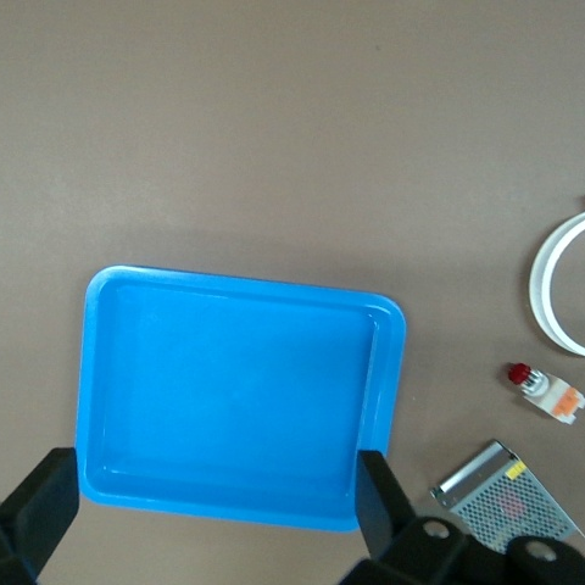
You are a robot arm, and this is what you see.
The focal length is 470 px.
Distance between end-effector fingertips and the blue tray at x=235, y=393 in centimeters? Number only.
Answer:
36.8
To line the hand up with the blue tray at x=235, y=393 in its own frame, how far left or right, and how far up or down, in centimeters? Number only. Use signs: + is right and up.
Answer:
[-0.2, -7.6]
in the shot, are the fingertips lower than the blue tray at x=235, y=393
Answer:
yes
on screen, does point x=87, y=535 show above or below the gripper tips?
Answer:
below
